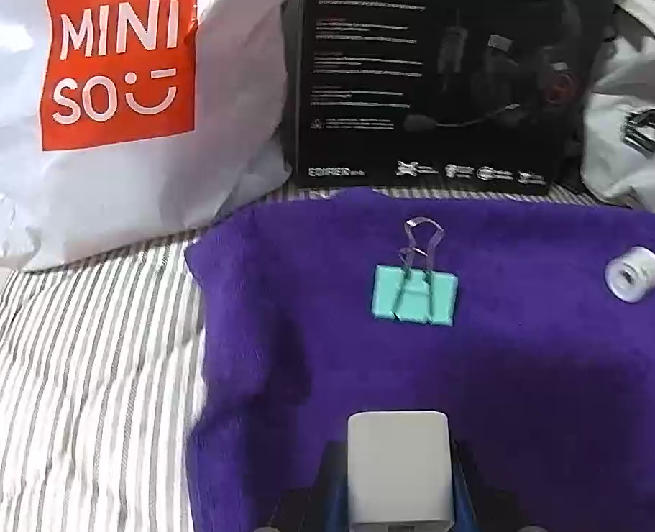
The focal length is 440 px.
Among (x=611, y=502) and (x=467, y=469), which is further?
(x=611, y=502)

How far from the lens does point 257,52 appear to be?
0.229m

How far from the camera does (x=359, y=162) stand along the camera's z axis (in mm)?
317

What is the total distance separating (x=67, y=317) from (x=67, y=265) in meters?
0.053

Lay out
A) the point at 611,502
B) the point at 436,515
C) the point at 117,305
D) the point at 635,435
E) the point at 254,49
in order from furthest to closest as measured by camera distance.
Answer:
1. the point at 117,305
2. the point at 254,49
3. the point at 635,435
4. the point at 611,502
5. the point at 436,515

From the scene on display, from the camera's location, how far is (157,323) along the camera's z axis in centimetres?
24.0

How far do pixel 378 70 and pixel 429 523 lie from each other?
26.3cm

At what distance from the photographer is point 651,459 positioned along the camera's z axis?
0.163 meters

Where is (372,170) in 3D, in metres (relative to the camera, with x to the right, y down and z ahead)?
(0.032, -0.072, 0.322)

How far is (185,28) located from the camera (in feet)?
0.587

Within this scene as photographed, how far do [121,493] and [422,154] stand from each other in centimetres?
28.6

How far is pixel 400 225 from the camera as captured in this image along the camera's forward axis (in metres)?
0.259

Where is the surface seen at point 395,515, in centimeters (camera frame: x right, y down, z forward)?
(1.5, 5.7, 8.9)

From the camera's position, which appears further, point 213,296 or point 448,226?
point 448,226

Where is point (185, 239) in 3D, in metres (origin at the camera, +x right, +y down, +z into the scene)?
(-0.097, -0.020, 0.291)

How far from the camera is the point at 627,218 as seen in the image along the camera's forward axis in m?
0.268

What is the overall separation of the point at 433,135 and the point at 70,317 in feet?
0.892

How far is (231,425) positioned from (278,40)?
21.2 cm

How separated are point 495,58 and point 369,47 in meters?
0.084

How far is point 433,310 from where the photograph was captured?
0.744 ft

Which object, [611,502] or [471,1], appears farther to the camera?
[471,1]

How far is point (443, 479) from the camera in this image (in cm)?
9.2

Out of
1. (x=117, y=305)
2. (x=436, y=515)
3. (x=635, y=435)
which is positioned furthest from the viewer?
(x=117, y=305)
